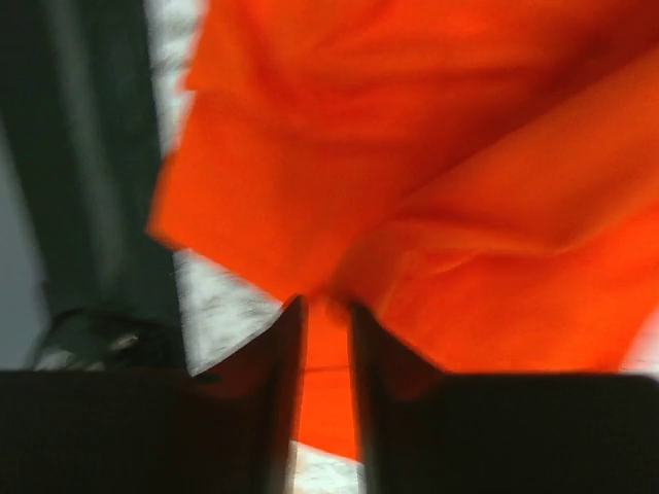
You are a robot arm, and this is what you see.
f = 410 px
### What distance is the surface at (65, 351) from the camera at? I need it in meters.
Estimated at 0.333 m.

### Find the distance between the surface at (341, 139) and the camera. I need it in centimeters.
Its depth is about 19.9 cm.

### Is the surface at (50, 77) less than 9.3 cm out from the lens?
Nope.

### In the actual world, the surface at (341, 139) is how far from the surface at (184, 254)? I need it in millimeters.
approx 126 mm

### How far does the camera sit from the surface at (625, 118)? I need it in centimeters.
15.1 cm or so.

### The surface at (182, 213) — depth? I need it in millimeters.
It's roughly 238 mm from the lens.

